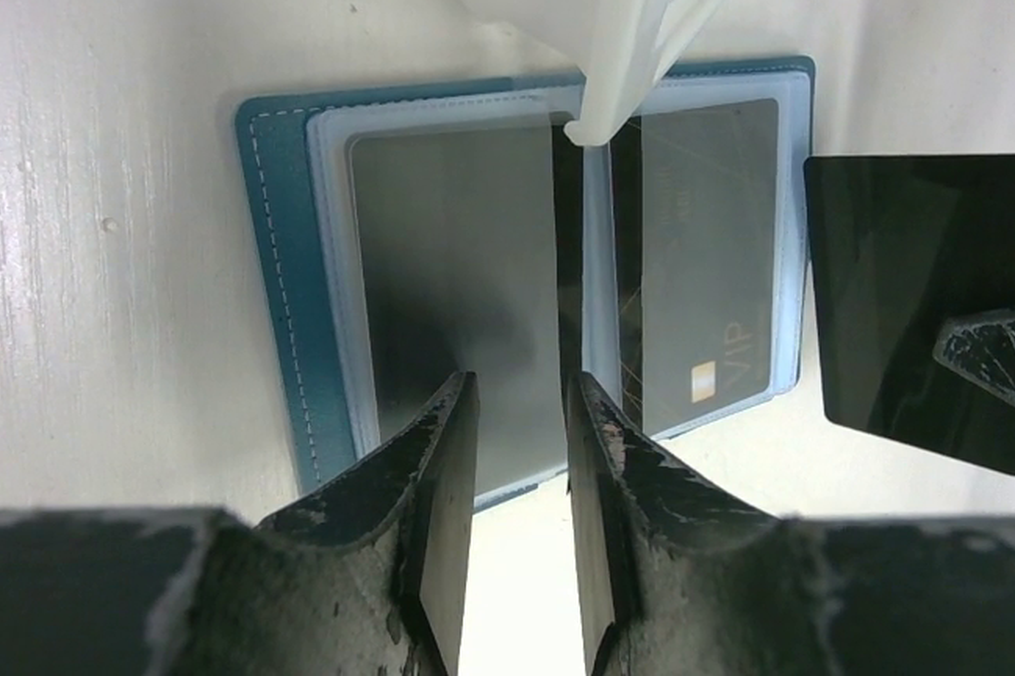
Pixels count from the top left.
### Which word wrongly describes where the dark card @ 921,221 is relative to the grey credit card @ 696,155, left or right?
left

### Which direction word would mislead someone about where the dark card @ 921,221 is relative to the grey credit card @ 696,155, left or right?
left

